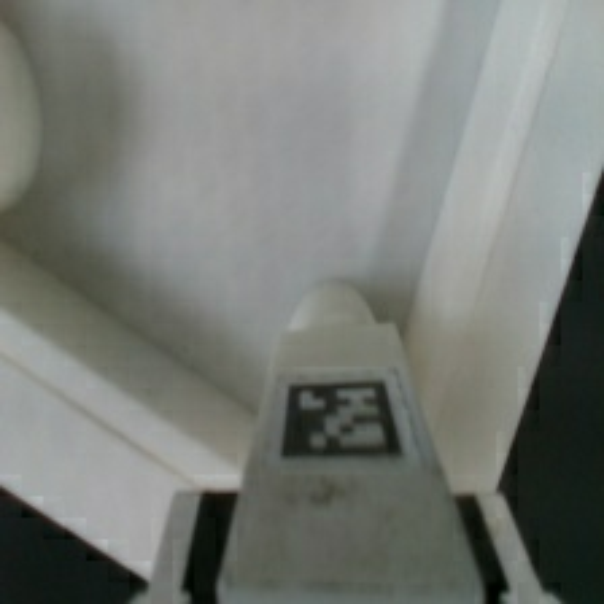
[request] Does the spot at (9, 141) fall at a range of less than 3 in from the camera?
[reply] no
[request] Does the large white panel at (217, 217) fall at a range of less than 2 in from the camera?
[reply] no
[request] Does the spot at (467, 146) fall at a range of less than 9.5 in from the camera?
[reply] yes
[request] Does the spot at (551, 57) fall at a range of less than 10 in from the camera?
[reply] yes
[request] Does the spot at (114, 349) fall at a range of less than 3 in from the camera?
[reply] no
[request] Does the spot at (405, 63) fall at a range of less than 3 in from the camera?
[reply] no
